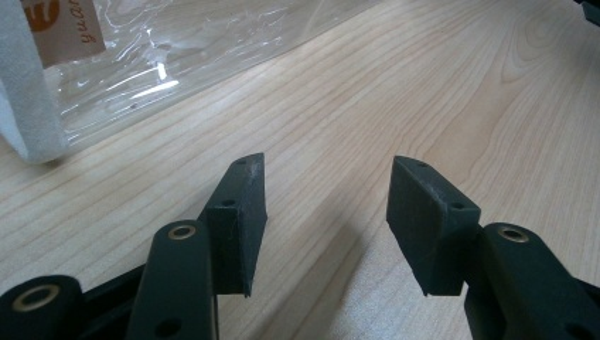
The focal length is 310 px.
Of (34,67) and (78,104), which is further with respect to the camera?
(78,104)

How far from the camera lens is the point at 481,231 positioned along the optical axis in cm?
6.8

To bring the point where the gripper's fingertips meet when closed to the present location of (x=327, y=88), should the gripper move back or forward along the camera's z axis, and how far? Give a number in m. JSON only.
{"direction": "forward", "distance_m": 0.039}

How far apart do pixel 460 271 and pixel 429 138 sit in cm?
9.4

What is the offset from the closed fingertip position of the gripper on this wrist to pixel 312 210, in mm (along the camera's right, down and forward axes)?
(-5, 8, 2)

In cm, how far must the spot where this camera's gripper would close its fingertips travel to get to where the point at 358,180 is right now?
2.1

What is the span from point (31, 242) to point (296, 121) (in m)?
0.100

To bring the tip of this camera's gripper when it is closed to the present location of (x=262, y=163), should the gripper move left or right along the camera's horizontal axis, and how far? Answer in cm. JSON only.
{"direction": "left", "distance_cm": 2.1}

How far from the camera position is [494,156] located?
6.25 inches

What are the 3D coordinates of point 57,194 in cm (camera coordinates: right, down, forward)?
(-7.6, 0.8, 9.6)

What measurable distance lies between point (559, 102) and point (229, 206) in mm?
241

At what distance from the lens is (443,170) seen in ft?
0.473

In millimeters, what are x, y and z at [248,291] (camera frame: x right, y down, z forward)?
(-12, 29, 72)

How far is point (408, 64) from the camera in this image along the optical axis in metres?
0.182

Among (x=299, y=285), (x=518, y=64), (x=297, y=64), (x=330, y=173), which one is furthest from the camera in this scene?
(x=518, y=64)

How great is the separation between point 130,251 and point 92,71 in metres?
0.077

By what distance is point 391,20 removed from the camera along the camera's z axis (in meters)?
0.203

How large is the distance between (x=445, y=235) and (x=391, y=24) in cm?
17.3

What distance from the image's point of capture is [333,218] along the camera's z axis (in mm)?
116

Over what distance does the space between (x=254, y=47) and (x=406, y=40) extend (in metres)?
0.103

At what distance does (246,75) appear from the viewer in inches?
5.63

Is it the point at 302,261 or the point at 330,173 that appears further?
the point at 330,173

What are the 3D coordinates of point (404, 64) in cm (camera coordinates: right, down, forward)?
(6.1, -6.2, 18.1)

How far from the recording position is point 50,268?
0.085 metres

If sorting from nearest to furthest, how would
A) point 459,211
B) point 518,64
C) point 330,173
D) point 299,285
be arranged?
point 459,211
point 299,285
point 330,173
point 518,64

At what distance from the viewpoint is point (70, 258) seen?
0.088 metres

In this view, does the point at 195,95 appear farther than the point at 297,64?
No
